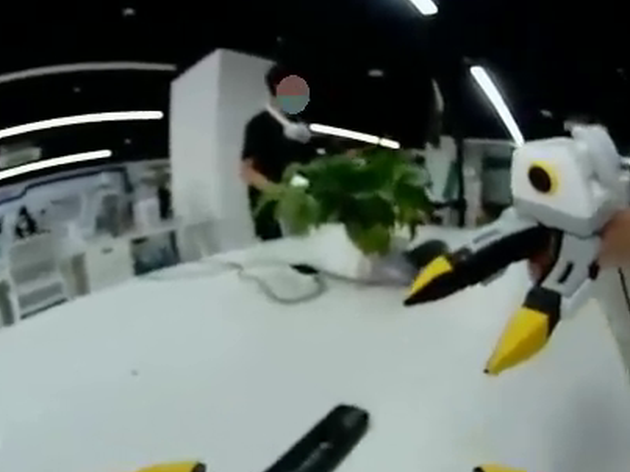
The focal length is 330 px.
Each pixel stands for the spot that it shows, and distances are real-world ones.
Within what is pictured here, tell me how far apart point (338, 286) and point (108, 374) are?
0.481 meters

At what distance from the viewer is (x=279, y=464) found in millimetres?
209

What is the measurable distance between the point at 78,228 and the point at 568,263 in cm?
364.9

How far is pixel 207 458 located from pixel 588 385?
1.393ft

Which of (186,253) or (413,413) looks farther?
(186,253)

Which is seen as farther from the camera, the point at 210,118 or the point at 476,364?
the point at 210,118

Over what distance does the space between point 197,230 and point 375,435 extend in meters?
2.950

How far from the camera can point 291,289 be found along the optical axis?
68.7cm

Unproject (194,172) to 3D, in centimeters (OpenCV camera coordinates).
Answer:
(-119.4, -66.7, 312.7)

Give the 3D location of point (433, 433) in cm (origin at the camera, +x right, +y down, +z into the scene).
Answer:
(10.5, 17.2, 24.1)

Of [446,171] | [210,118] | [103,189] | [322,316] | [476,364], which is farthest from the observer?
[103,189]

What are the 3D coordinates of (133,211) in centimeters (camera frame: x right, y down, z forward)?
(-180.3, -31.8, 296.0)

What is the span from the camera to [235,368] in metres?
0.386

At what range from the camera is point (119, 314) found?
60.6 cm

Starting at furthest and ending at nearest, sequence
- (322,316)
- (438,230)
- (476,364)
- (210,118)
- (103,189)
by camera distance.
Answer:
(103,189)
(210,118)
(438,230)
(322,316)
(476,364)

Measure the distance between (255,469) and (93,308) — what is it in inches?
26.16

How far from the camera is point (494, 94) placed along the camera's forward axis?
332.5cm

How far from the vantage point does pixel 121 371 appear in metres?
0.378

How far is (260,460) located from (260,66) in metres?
3.480

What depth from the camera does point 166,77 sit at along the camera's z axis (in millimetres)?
3539

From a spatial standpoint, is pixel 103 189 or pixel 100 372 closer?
pixel 100 372

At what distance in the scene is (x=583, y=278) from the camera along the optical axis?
16.9 centimetres

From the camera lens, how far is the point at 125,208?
293.0 centimetres
